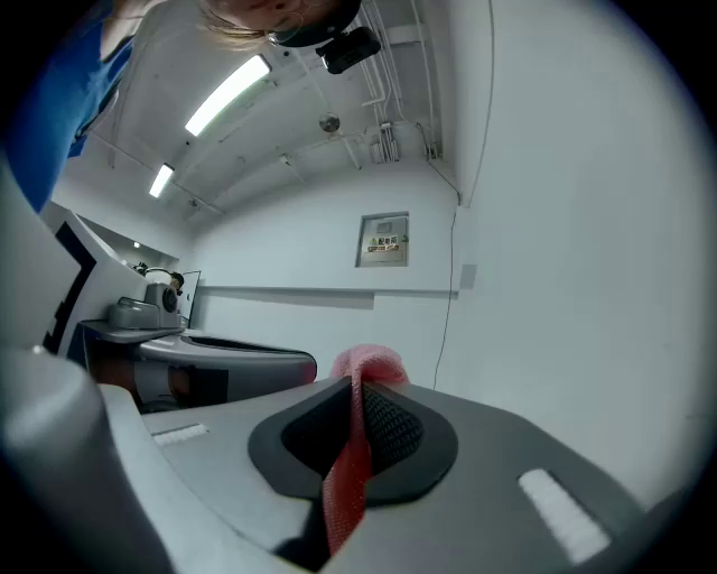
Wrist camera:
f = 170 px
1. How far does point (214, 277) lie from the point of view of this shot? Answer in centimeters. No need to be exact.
242
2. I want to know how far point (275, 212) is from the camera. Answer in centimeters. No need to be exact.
215
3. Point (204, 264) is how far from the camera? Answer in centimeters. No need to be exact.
272
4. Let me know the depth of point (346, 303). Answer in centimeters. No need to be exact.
160
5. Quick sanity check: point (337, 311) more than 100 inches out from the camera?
Nope.
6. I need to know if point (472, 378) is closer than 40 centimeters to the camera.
Nope.
